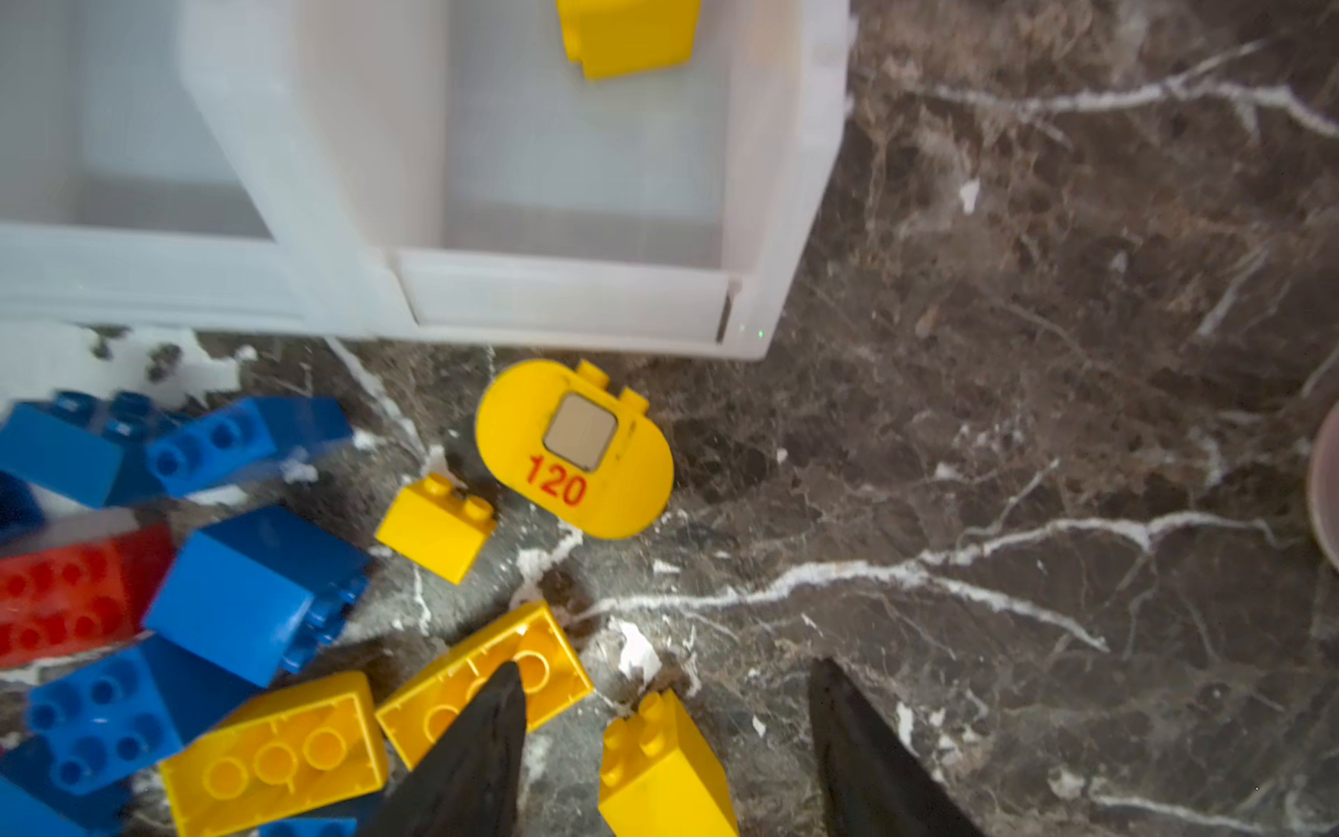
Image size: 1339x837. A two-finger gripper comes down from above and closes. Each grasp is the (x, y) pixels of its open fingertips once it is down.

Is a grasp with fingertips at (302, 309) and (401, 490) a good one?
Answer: No

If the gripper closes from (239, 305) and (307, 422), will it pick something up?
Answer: No

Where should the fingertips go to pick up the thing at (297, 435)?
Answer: [[254, 382], [310, 498]]

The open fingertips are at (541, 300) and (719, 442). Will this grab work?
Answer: No

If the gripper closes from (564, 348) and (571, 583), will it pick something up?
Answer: No

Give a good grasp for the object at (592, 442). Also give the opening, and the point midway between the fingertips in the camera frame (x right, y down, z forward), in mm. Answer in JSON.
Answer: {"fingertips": [[460, 468], [704, 422]], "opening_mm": 89, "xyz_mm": [-29, 9, 170]}

